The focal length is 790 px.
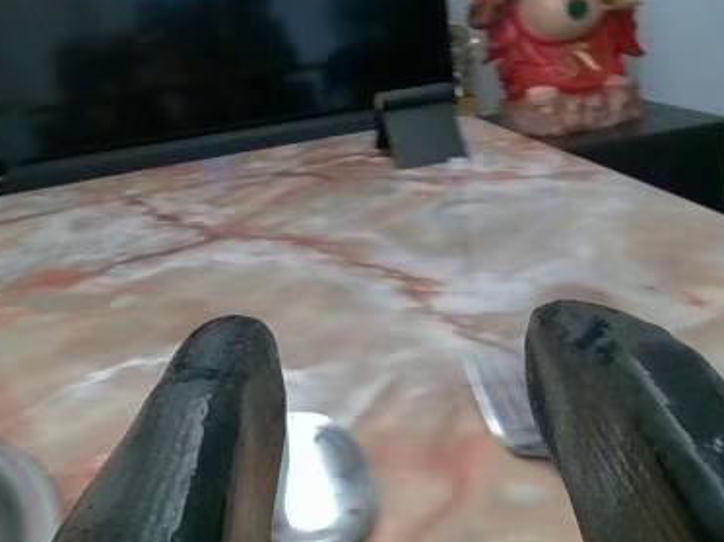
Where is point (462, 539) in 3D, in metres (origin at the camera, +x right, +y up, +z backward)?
(0.029, -0.079, -0.234)

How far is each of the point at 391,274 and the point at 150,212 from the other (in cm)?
30.1

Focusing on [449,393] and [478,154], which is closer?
[449,393]

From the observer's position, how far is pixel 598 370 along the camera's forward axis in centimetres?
8.2

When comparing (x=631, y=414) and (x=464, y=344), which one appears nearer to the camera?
(x=631, y=414)

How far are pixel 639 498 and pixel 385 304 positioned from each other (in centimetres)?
33.8

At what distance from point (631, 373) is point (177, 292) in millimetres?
418

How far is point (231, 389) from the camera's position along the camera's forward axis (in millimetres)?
75

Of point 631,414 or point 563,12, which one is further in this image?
point 563,12

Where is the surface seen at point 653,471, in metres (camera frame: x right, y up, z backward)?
(0.025, -0.017, -0.069)

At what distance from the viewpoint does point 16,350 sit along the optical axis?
41.6cm

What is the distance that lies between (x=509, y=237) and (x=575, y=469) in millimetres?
397

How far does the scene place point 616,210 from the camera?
0.500 meters

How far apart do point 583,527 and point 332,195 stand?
553 millimetres

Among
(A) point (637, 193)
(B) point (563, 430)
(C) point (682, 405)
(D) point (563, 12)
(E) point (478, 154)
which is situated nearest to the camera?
(C) point (682, 405)

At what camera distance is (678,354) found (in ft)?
0.263

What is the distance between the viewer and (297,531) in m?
0.228

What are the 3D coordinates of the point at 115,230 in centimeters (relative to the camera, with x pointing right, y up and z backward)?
(-20.2, 3.3, -63.3)

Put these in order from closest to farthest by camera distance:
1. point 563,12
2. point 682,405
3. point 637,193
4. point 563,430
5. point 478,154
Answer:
point 682,405, point 563,430, point 637,193, point 478,154, point 563,12

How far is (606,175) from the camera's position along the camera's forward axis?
1.909 feet

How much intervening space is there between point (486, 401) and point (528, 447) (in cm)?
3.7

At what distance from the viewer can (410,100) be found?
73.1cm

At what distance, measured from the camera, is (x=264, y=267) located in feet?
1.618
